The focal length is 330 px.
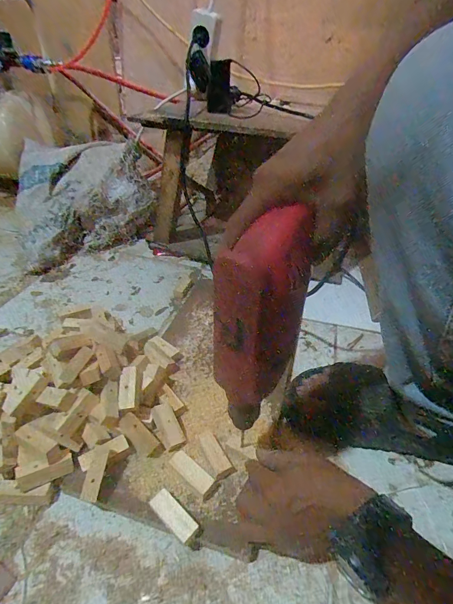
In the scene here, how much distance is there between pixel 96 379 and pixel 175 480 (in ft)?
0.475

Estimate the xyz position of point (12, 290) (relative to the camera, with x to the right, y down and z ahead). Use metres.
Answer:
(-0.411, -0.022, 0.642)

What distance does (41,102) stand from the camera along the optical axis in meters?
0.944

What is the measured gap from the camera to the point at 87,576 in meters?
0.308

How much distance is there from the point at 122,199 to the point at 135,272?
17.7cm

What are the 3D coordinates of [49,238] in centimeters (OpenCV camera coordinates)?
(-37.2, -13.3, 70.0)

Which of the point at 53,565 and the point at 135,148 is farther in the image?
the point at 135,148

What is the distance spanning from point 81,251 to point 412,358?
0.675 meters

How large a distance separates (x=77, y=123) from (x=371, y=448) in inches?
48.17

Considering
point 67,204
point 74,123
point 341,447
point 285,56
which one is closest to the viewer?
point 341,447

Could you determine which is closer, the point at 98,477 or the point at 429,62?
the point at 429,62

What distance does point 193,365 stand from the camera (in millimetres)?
503

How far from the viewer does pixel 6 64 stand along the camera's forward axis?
2.583 feet

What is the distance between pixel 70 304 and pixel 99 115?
0.791 metres

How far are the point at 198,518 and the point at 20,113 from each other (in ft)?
3.654

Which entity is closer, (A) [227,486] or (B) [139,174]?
(A) [227,486]

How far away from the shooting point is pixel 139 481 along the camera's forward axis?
36.3 centimetres

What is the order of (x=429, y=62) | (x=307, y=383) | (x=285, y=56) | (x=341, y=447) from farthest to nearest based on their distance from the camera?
(x=285, y=56) → (x=307, y=383) → (x=341, y=447) → (x=429, y=62)

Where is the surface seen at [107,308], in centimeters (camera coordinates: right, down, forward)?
(-21.8, 1.2, 61.0)

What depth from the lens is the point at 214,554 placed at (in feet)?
1.072

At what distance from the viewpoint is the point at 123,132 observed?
1.217 metres

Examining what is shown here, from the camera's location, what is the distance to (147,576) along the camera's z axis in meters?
0.312

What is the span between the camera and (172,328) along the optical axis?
0.569m
